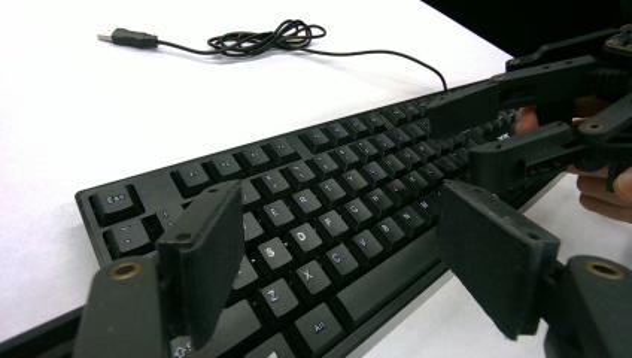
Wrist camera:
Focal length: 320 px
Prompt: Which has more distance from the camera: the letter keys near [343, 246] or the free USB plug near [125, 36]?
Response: free USB plug

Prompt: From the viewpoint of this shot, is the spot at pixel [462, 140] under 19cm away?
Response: no

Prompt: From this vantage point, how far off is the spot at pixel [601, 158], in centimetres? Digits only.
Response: 13.5

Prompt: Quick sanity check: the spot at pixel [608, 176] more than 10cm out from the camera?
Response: yes

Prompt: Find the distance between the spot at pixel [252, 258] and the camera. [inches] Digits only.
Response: 6.2

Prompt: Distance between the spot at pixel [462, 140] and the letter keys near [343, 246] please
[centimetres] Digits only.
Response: 16.1

